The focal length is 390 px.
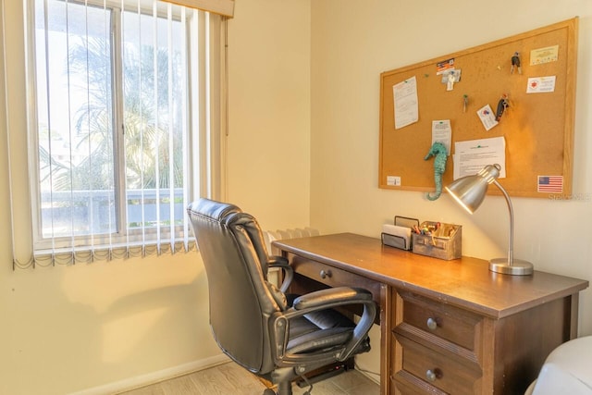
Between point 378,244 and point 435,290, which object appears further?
point 378,244

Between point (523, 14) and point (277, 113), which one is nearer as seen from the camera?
point (523, 14)

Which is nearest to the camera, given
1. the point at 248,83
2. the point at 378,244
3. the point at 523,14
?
the point at 523,14

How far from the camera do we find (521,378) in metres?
1.20

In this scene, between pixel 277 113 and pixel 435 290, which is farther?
pixel 277 113

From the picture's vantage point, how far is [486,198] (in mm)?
1672

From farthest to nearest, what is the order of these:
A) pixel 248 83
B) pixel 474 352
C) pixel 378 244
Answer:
pixel 248 83 → pixel 378 244 → pixel 474 352

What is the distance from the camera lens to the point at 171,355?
2291 mm

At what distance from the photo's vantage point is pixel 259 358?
4.46 feet

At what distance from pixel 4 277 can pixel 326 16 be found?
2349 millimetres

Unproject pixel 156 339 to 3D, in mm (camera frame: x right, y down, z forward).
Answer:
(-808, 827, 2244)

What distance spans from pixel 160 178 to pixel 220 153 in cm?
37

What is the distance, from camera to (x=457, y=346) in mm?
1219

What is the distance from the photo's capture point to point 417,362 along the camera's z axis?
136 centimetres

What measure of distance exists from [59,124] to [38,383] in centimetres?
130

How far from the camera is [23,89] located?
1.82 meters

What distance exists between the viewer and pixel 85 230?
200cm

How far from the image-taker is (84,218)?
199 centimetres

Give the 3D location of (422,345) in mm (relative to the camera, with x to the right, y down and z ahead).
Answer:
(437, 512, 1338)

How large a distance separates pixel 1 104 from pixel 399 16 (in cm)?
200

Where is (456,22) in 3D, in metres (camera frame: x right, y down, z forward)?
(0.73, -0.80, 1.76)

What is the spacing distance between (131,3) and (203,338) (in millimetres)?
1947

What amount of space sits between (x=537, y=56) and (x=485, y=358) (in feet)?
3.67
